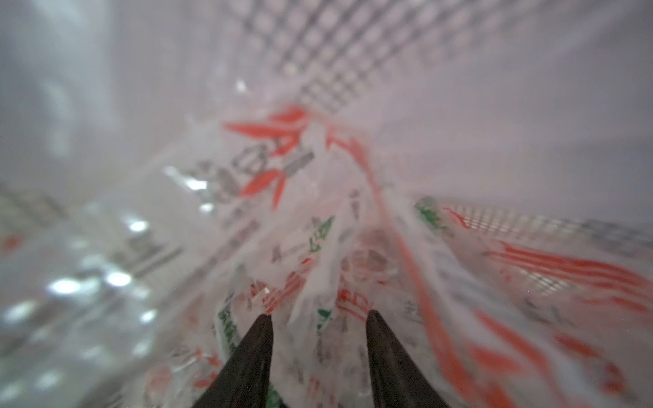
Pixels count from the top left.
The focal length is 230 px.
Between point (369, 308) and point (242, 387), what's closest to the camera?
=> Point (242, 387)
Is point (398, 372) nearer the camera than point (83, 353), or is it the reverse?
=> Point (398, 372)
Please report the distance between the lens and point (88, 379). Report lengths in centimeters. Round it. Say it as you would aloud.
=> Eighteen centimetres
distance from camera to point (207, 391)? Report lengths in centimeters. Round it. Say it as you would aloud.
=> Six centimetres
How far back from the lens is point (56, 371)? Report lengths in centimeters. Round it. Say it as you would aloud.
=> Eighteen centimetres
